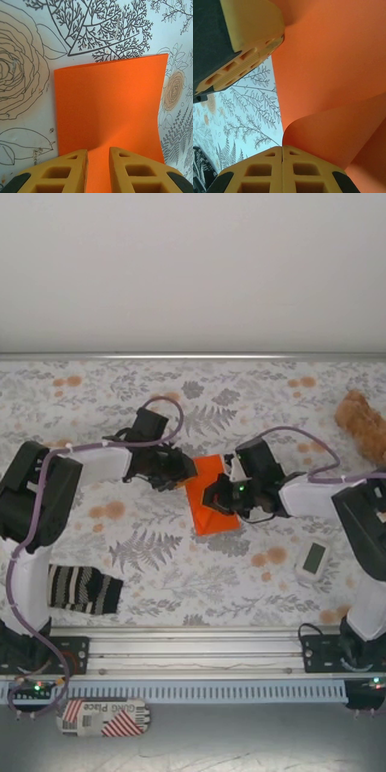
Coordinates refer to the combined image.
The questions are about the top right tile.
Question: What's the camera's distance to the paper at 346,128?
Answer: From where the picture was taken, the paper at 346,128 is about 73 mm away.

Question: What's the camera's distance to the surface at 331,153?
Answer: From where the picture was taken, the surface at 331,153 is about 77 mm away.

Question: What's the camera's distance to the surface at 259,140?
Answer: From where the picture was taken, the surface at 259,140 is about 160 mm away.

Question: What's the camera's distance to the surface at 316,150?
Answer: From where the picture was taken, the surface at 316,150 is about 80 mm away.

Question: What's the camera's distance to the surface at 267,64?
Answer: From where the picture was taken, the surface at 267,64 is about 128 mm away.

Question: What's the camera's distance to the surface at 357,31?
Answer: From where the picture was taken, the surface at 357,31 is about 77 mm away.

